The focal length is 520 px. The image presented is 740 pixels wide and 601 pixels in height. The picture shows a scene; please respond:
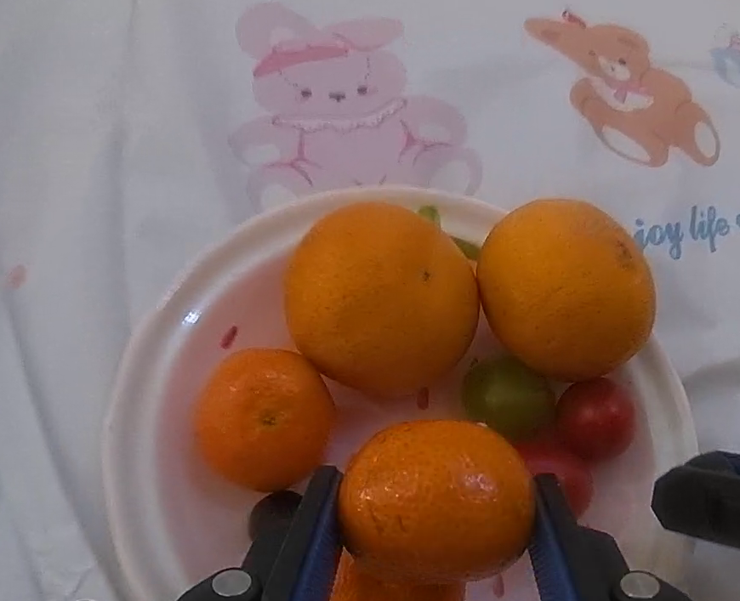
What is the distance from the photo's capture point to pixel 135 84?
0.229m

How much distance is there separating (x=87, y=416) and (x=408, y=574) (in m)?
0.124

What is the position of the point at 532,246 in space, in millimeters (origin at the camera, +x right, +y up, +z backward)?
(48, 17, -150)

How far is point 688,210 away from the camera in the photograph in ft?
0.736

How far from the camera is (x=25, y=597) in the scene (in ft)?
0.397

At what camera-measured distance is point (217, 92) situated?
0.772ft

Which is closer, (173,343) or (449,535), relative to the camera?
(449,535)

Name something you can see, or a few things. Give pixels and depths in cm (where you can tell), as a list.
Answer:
- green tomato (503, 394): 16.6 cm
- pink bunny (338, 101): 24.1 cm
- mandarin (437, 501): 9.3 cm
- small dark fruit (274, 509)

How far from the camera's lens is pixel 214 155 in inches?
8.58

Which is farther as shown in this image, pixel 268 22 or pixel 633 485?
pixel 268 22

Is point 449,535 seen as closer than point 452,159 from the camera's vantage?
Yes

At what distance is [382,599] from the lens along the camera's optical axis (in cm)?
12.0

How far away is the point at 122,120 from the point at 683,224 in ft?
0.891

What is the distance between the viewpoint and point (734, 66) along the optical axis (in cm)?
29.7

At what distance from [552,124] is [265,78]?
0.475ft

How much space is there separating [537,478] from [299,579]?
58 millimetres

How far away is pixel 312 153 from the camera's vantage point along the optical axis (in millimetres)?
226

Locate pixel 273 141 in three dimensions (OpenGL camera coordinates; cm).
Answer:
(-4.5, 7.2, -22.7)
